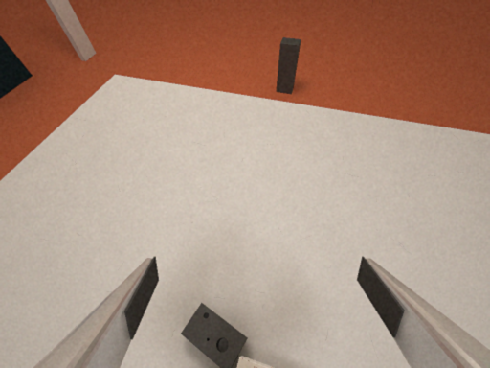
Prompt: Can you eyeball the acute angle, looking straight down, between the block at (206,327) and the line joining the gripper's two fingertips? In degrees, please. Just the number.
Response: 33

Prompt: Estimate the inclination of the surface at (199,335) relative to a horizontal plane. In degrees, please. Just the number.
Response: 0

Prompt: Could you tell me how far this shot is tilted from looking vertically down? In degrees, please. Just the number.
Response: 35

